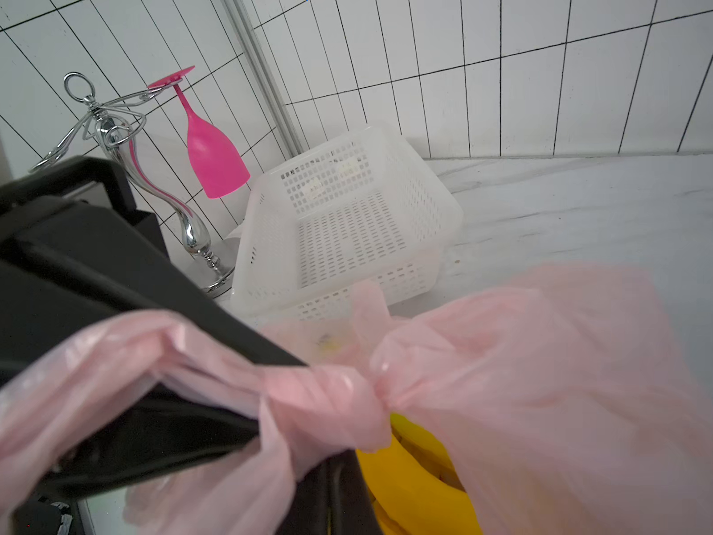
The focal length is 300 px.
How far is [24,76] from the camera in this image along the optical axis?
1.337 ft

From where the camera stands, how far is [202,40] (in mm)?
613

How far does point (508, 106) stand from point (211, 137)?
47.9cm

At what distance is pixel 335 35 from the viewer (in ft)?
1.921

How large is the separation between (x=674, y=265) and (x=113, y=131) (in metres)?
0.688

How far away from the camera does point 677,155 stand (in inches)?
16.95

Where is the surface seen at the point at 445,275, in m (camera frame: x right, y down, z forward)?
(0.114, 0.009, 0.405)

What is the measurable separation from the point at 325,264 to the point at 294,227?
0.142 metres

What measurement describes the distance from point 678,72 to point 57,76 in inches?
33.96

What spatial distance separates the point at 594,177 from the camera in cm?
44.7

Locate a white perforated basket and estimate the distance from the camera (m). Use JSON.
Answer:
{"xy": [347, 222], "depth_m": 0.560}

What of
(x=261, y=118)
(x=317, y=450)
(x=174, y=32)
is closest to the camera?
(x=317, y=450)

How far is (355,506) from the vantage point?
62 mm

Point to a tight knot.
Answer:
(324, 394)

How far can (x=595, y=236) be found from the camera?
1.242ft

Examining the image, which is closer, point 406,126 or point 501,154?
point 501,154

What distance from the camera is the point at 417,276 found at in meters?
0.346

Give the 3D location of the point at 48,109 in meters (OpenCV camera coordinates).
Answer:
(-0.497, -0.239, 0.434)

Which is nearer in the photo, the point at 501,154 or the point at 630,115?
the point at 630,115
